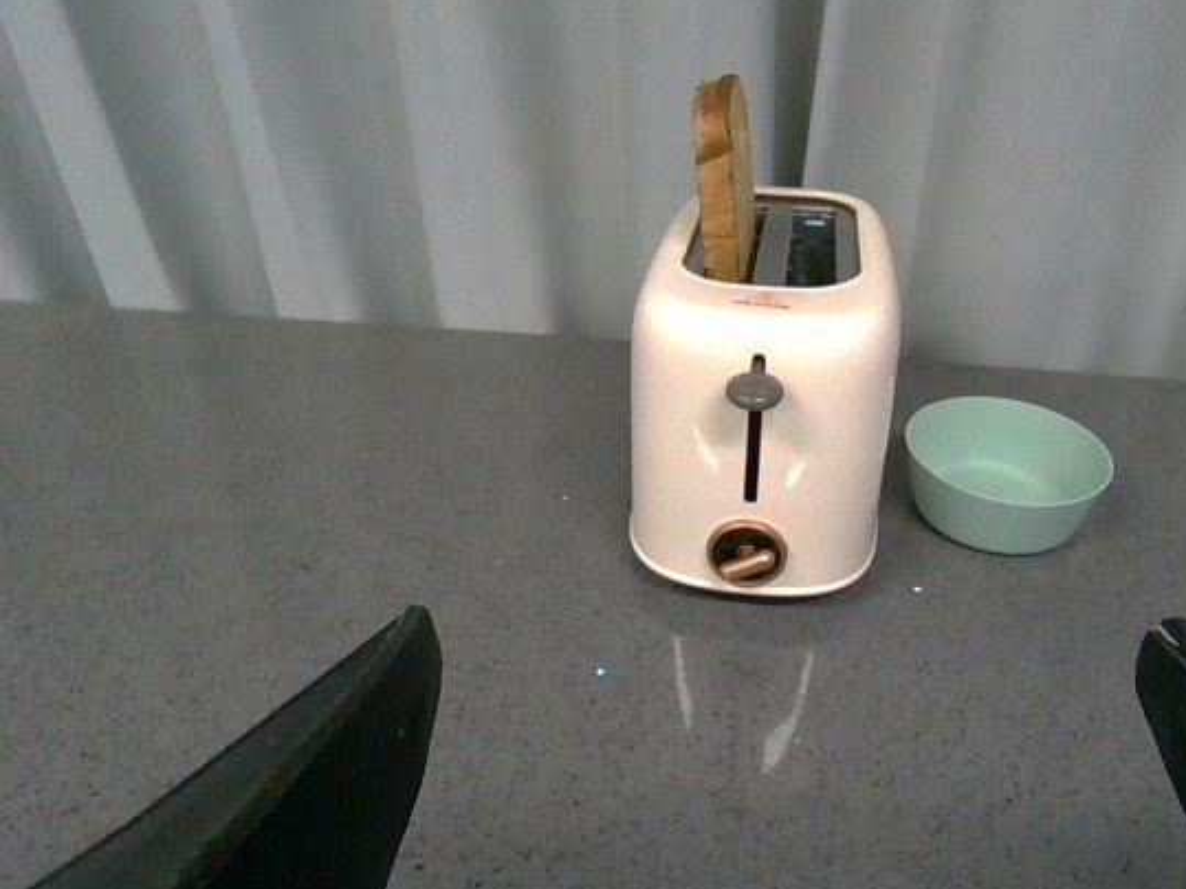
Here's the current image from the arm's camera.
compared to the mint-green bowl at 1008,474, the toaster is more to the left in this shot.
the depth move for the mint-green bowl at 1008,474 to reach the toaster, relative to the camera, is closer
